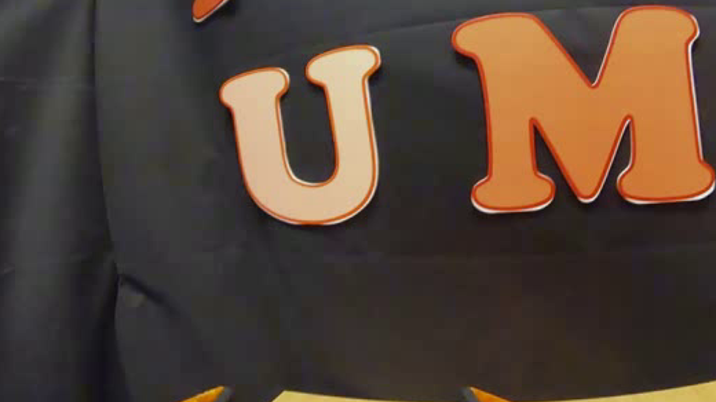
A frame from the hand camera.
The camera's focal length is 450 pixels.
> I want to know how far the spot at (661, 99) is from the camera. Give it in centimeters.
Roughly 50.7 cm.
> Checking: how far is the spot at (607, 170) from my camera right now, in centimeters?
The spot at (607, 170) sits about 56.2 cm away.
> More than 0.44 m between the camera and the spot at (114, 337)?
Yes
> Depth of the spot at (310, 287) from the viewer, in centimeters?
Somewhere near 81.9 cm.
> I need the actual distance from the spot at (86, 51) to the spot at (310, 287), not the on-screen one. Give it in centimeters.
I'd say 83.1 cm.
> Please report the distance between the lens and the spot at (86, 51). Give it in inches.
That's 34.1 in.
